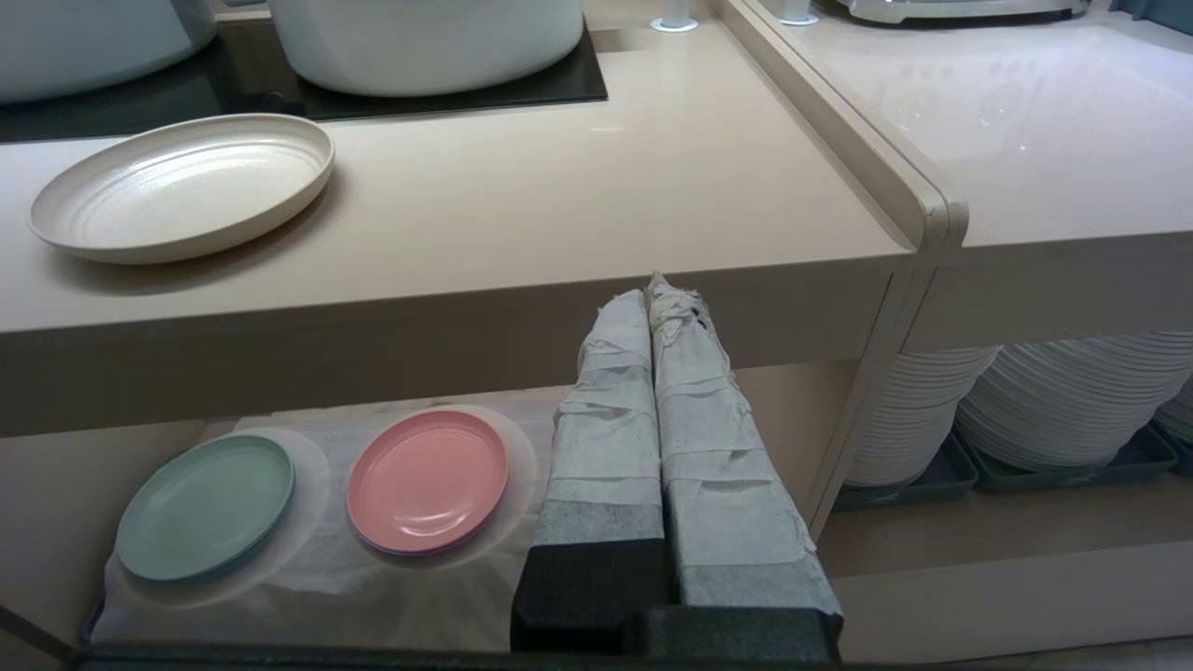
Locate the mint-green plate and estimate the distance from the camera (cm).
(206, 507), 72 cm
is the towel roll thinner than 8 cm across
I can't find the towel roll in this picture.
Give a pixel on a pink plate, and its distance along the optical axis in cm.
(427, 480), 73 cm
